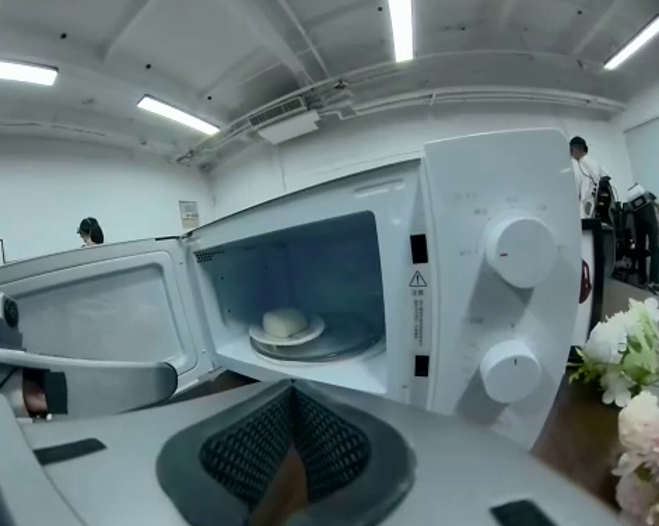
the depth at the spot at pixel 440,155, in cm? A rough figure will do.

12

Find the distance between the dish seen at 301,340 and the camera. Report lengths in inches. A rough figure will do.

11

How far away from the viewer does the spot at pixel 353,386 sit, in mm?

212

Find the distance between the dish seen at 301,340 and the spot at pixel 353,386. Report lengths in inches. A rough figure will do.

4

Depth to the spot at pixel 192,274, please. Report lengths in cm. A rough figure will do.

30

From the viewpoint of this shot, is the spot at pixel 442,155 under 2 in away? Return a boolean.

False

